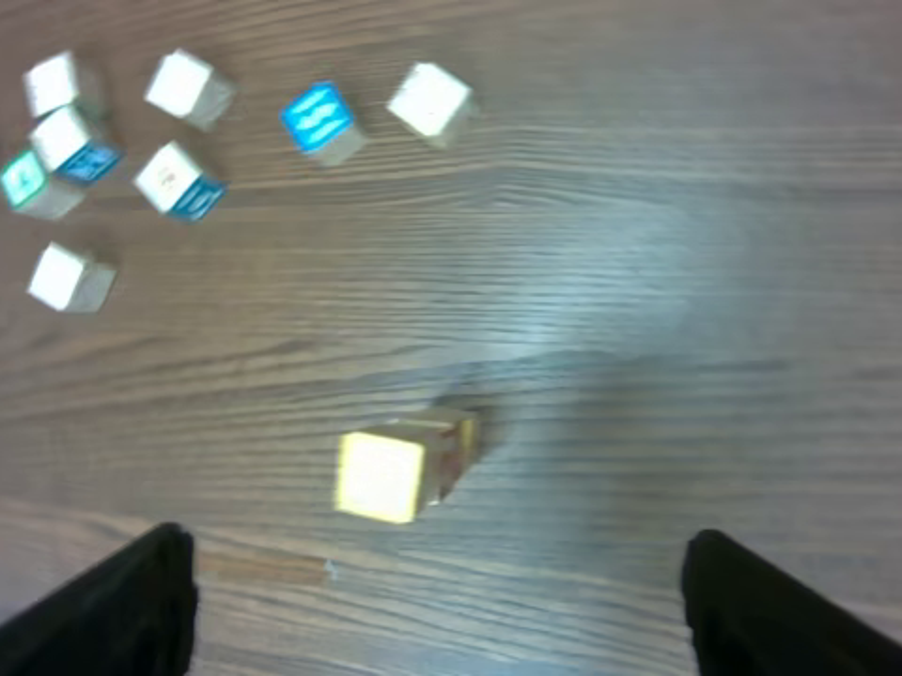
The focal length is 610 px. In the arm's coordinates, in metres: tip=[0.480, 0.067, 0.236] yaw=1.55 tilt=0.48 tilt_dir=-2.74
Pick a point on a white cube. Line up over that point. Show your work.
White cube: pixel (72, 280)
Spot straight below the gripper: (549, 404)
Gap right in the image ≈ -0.289 m
Gap up in the image ≈ 0.070 m
Image right, in the arm's axes = (cos(yaw), sin(yaw)) = (cos(1.55), sin(1.55)) = (0.021, 1.000)
Image up, in the arm's axes = (-sin(yaw), cos(yaw)) = (-1.000, 0.021)
Move = gap right · image right + gap up · image up = -0.289 · (0.021, 1.000) + 0.070 · (-1.000, 0.021) = (-0.076, -0.288) m
Target = tip + move = (0.480, 0.067) + (-0.076, -0.288) = (0.404, -0.221) m
Length of the move = √((-0.076)² + (-0.288)²) = 0.298 m
Already lined up (within 0.02 m)? 0.298 ≥ 0.02, so no
